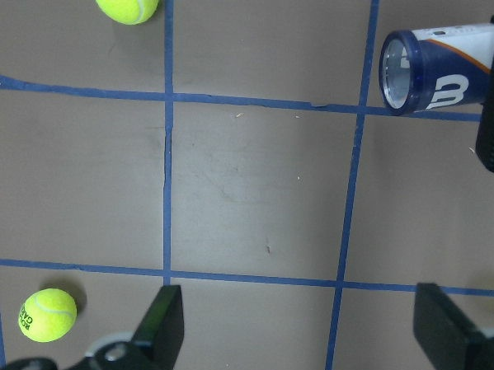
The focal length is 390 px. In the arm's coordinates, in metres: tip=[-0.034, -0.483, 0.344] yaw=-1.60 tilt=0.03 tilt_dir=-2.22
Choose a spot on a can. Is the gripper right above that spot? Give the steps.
Can: pixel (435, 67)
Where the gripper would land: (279, 167)
Gap right in the picture ≈ 0.110 m
Gap up in the picture ≈ 0.101 m
Picture right, in the arm's axes = (cos(yaw), sin(yaw)) = (cos(-1.60), sin(-1.60)) = (-0.029, -1.000)
Picture up, in the arm's axes = (-sin(yaw), cos(yaw)) = (1.000, -0.029)
Move = gap right × picture right + gap up × picture up = 0.110 × (-0.029, -1.000) + 0.101 × (1.000, -0.029) = (0.098, -0.113) m
New position = tip + move = (-0.034, -0.483) + (0.098, -0.113) = (0.064, -0.596) m
Length of the move = √(0.098² + (-0.113)²) = 0.150 m
Lined up (within 0.02 m)? 0.150 ≥ 0.02, so no
